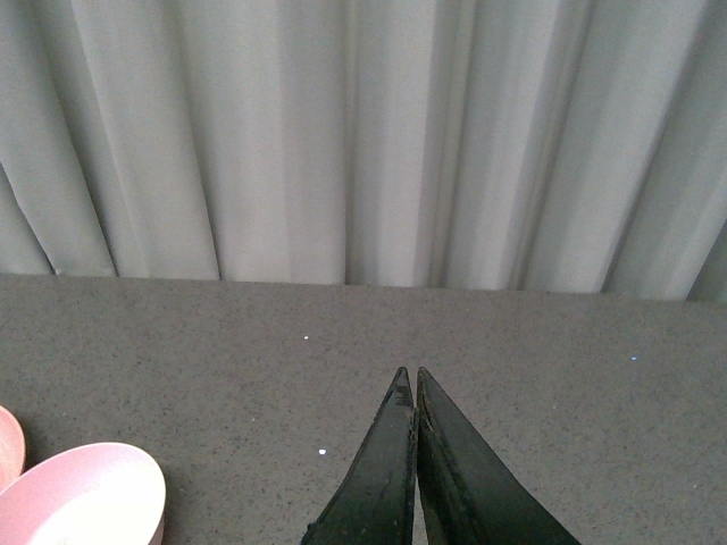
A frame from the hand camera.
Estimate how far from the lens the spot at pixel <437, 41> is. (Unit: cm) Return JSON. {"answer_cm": 46.6}
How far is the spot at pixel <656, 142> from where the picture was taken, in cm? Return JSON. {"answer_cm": 53.3}
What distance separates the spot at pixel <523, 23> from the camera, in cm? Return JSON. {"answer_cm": 46.8}
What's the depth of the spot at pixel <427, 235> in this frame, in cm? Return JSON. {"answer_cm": 61.1}
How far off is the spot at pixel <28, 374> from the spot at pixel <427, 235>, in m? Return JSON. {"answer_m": 0.486}
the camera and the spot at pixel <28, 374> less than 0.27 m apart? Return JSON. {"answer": false}
